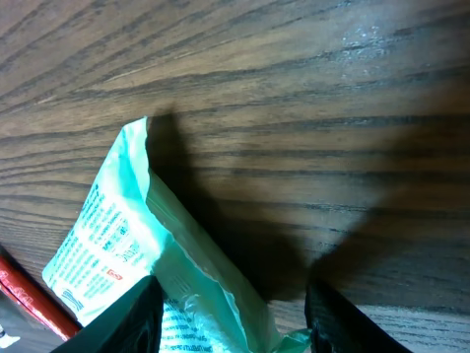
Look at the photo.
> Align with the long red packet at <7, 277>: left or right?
Left!
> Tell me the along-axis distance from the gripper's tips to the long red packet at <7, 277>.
Approximately 0.088 metres.
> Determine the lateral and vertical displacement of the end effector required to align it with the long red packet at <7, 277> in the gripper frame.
0.152 metres left, 0.075 metres down.
